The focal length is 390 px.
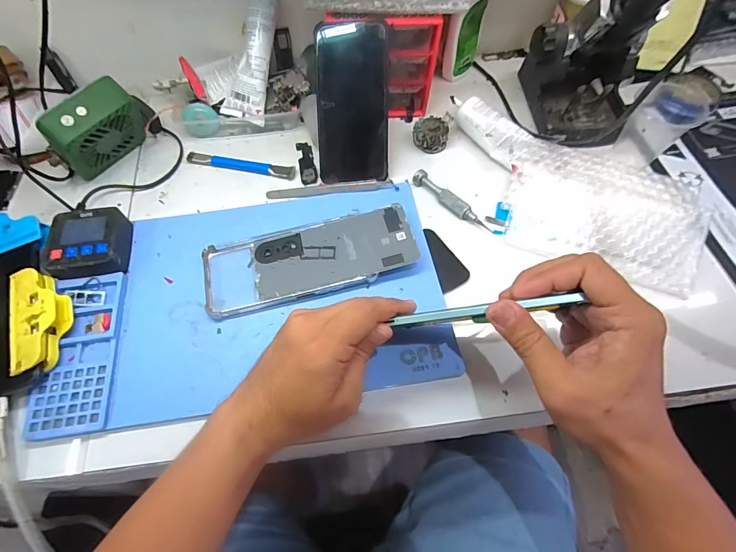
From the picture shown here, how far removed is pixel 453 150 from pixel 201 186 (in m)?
0.309

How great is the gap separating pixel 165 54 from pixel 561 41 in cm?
48.0

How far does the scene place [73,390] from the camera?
0.329 m

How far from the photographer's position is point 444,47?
519 mm

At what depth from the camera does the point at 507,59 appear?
578mm

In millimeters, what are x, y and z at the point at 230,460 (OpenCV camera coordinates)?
(-95, 126, 265)

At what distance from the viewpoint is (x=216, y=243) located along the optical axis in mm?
402

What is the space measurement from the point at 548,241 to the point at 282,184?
29.5 centimetres

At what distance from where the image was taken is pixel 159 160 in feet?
1.575

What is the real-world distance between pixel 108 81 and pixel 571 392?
20.26 inches

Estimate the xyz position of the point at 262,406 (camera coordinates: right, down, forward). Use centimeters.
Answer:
(-7.4, 9.0, 27.0)

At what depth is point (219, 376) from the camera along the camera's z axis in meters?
0.347

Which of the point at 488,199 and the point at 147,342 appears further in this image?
the point at 488,199

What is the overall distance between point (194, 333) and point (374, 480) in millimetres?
802

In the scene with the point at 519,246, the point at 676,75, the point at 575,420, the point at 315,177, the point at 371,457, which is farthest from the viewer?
the point at 371,457

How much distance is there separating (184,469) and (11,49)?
538 mm

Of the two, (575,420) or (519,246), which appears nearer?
(575,420)

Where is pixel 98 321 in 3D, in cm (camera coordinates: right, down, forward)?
(-26.1, 4.4, 36.1)

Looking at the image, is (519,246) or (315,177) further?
(315,177)

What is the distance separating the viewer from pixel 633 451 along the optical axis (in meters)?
0.242

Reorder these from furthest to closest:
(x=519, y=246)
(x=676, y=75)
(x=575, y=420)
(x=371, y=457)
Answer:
(x=371, y=457), (x=676, y=75), (x=519, y=246), (x=575, y=420)

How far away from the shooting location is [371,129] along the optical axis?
0.436 metres

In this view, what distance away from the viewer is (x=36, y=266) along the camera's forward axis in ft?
1.182
